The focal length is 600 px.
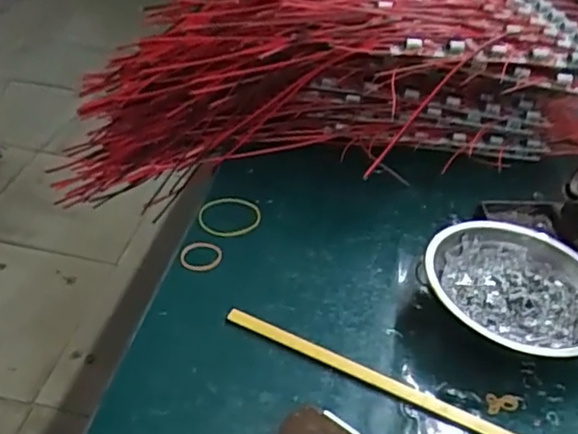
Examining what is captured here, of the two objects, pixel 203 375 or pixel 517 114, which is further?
pixel 517 114

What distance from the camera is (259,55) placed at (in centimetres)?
49.8

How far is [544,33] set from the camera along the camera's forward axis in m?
0.556

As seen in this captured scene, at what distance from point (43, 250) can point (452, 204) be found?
3.990ft

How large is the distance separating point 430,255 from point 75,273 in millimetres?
1207

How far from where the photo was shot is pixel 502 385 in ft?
1.250

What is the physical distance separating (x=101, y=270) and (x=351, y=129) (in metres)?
1.071

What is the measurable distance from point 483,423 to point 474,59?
0.955ft

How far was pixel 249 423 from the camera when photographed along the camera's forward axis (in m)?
0.350

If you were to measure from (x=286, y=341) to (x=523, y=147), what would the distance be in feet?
1.182

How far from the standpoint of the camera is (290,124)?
579mm

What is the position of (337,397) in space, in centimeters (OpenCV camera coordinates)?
(3.0, 11.1, 36.8)

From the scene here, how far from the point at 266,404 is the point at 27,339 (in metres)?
1.136

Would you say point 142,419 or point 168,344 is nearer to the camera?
point 142,419

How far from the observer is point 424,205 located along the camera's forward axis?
0.549m

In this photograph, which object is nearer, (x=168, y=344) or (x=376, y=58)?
(x=168, y=344)

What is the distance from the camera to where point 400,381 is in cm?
38.5

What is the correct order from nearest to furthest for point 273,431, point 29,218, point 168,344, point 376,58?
1. point 273,431
2. point 168,344
3. point 376,58
4. point 29,218

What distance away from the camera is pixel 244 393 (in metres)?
0.365

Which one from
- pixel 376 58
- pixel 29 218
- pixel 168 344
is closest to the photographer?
pixel 168 344

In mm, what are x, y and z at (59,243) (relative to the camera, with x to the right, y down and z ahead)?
(-588, 69, 1541)

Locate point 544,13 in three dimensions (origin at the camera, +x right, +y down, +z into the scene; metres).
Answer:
(0.259, -0.207, 0.610)

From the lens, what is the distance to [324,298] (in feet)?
1.422
